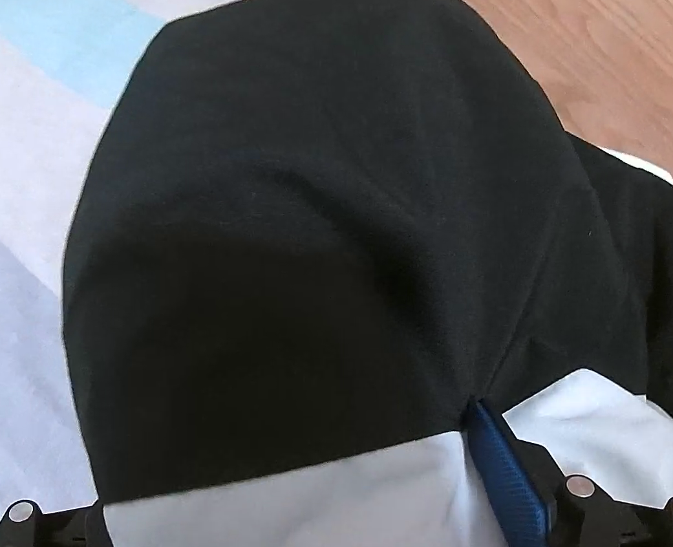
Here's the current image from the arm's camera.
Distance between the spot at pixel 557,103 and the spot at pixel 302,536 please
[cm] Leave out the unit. 43.0
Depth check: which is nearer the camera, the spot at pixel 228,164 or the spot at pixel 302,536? spot at pixel 302,536
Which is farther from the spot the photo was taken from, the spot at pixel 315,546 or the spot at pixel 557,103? spot at pixel 557,103
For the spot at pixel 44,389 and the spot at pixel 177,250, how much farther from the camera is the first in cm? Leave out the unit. 9.4
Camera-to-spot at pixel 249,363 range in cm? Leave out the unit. 6.6
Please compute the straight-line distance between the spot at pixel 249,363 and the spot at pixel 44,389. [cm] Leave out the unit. 19.1
